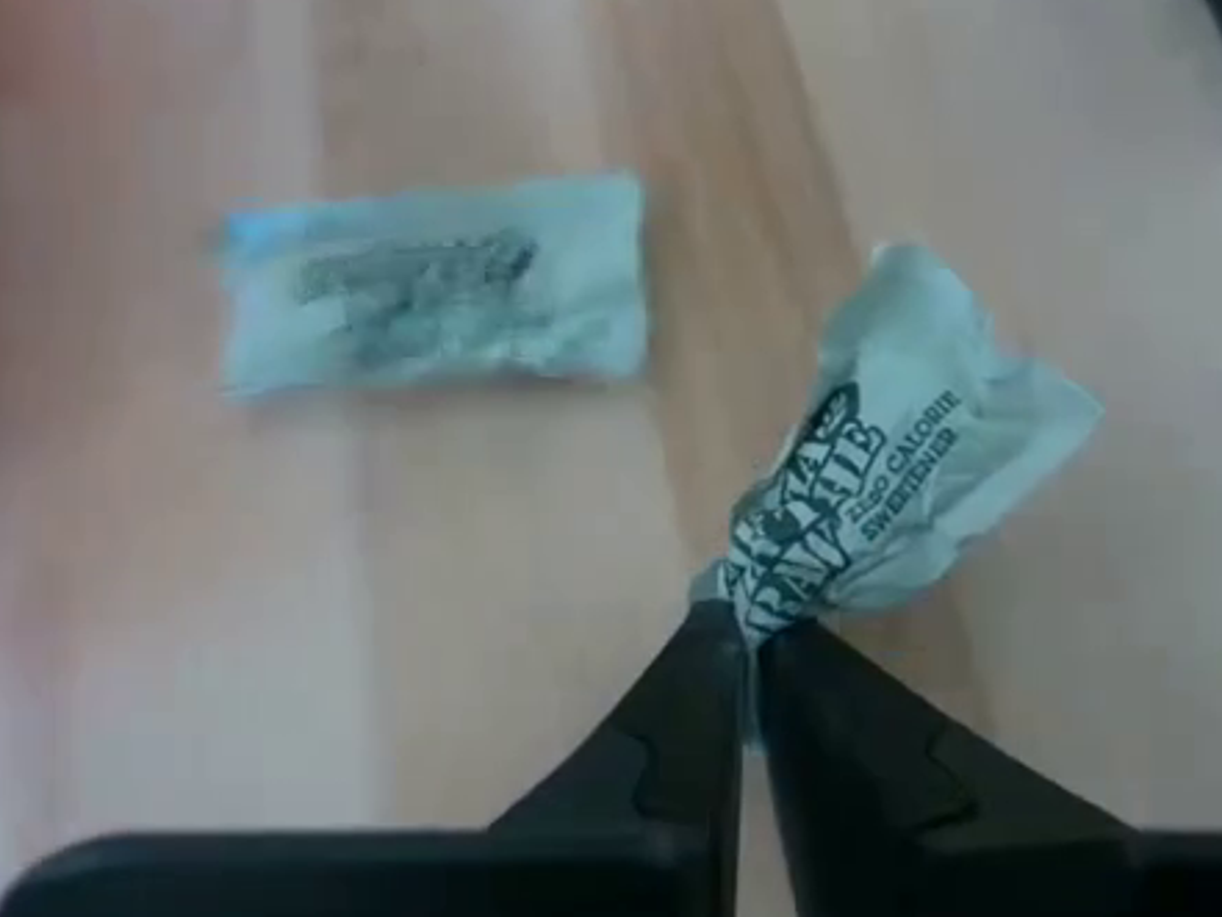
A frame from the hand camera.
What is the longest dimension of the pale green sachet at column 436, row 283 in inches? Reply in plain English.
It measures roughly 2.4 inches.
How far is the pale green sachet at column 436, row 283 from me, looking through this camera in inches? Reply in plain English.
Roughly 5.2 inches.
